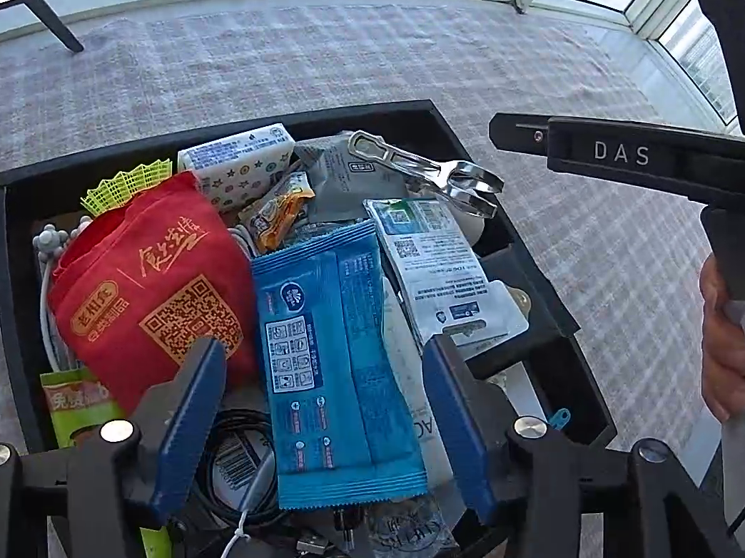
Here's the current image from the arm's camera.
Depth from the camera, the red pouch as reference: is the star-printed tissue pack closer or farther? Farther
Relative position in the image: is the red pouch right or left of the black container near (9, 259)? Right
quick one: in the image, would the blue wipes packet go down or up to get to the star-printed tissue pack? Up
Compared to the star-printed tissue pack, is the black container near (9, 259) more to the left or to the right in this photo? Left
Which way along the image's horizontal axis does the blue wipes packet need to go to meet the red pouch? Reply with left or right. Left
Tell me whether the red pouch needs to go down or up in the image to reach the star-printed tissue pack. Up
